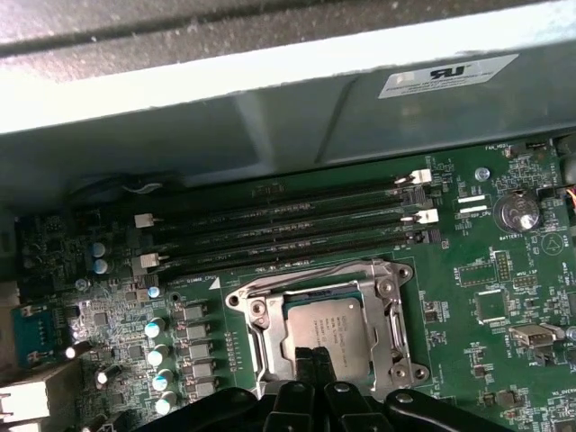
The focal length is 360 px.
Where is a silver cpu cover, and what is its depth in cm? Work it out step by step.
Pixel: (351, 315)
Edges: (252, 349), (404, 324)
Apparent size = sqrt((404 - 252)^2 + (349 - 324)^2) = 154 px
Real size: about 8.3 cm
Depth = focal length * real size / apparent size = 360 * 8.3 / 154 = 19.4 cm
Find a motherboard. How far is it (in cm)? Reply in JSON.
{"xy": [423, 265], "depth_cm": 19.6}
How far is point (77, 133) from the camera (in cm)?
10.1
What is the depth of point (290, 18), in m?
0.05
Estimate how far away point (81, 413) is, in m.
0.20
